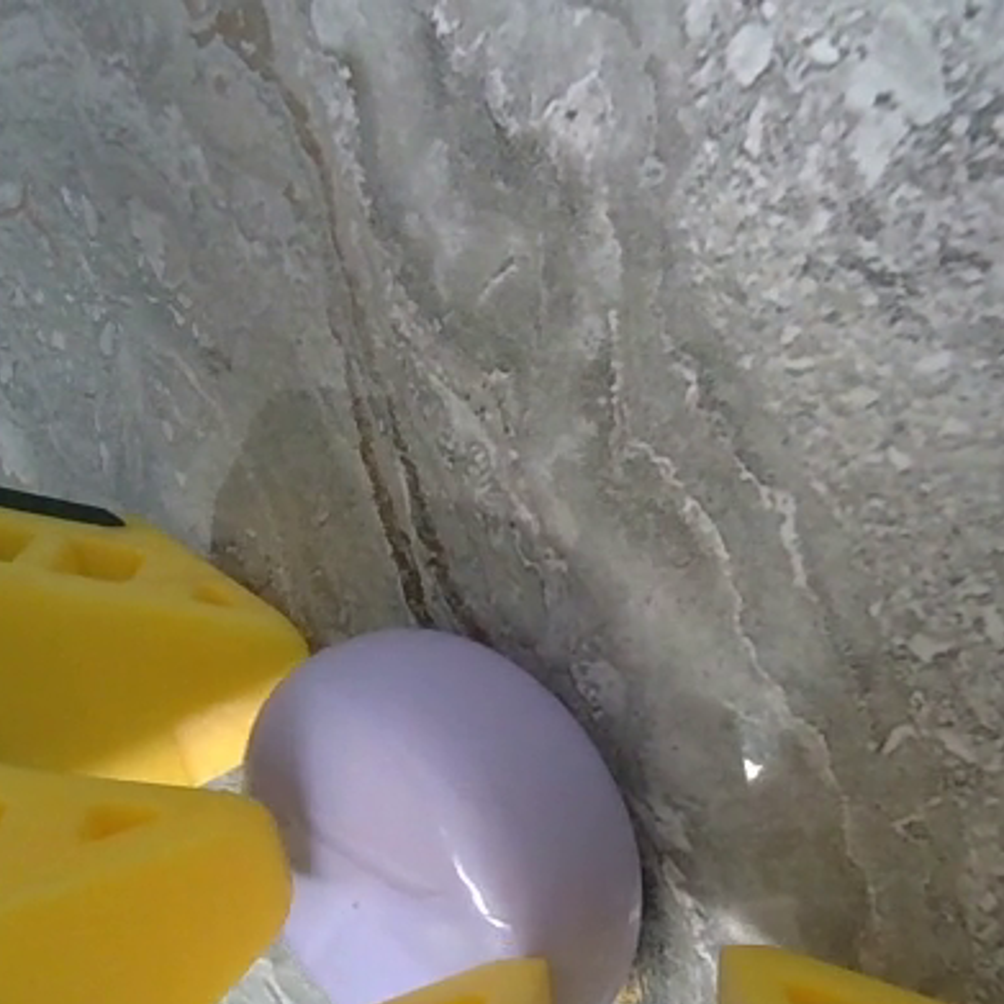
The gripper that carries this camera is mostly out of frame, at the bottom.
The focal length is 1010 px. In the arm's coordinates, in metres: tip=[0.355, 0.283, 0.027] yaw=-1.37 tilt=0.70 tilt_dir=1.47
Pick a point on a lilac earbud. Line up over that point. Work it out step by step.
Lilac earbud: pixel (445, 802)
Going straight down, the gripper lands at: (633, 997)
Gap right in the image ≈ -0.013 m
Gap up in the image ≈ 0.019 m
Image right, in the arm's axes = (cos(yaw), sin(yaw)) = (cos(-1.37), sin(-1.37)) = (0.199, -0.980)
Image up, in the arm's axes = (-sin(yaw), cos(yaw)) = (0.980, 0.199)
Move = gap right · image right + gap up · image up = -0.013 · (0.199, -0.980) + 0.019 · (0.980, 0.199) = (0.016, 0.017) m
Goal = tip + move = (0.355, 0.283) + (0.016, 0.017) = (0.371, 0.300) m
Length of the move = √(0.016² + 0.017²) = 0.023 m
Already lined up (within 0.02 m)? 0.023 ≥ 0.02, so no
